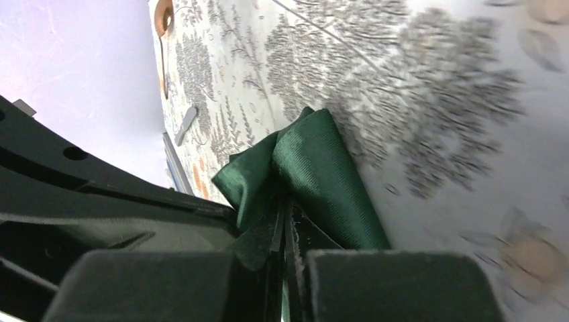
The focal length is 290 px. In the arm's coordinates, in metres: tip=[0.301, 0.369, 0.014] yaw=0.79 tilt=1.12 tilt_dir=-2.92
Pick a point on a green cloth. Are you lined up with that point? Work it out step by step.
Green cloth: pixel (297, 164)
Going straight down, the gripper lands at: (285, 199)
Offset right in the picture ≈ 0.025 m
Offset up in the picture ≈ 0.029 m
Picture right, in the arm's axes = (cos(yaw), sin(yaw)) = (cos(0.79), sin(0.79)) = (0.704, 0.710)
Picture up, in the arm's axes = (-sin(yaw), cos(yaw)) = (-0.710, 0.704)
Move = offset right × picture right + offset up × picture up = 0.025 × (0.704, 0.710) + 0.029 × (-0.710, 0.704) = (-0.003, 0.038) m
Target = tip + move = (0.301, 0.369) + (-0.003, 0.038) = (0.298, 0.407) m
Distance to move = √((-0.003)² + 0.038²) = 0.038 m
Lined up (within 0.02 m)? 0.038 ≥ 0.02, so no
